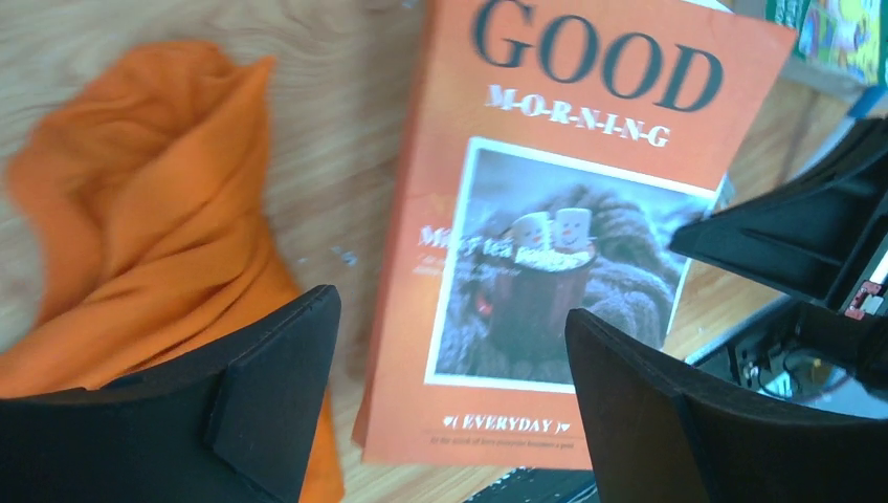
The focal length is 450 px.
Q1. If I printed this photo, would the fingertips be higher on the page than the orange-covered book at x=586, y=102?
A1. no

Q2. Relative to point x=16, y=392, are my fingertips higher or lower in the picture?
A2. higher

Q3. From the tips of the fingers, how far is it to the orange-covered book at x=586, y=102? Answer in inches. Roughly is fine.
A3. 6 in

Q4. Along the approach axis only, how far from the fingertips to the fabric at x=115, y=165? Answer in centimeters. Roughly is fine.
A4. 9 cm

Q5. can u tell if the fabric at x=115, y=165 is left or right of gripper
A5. left

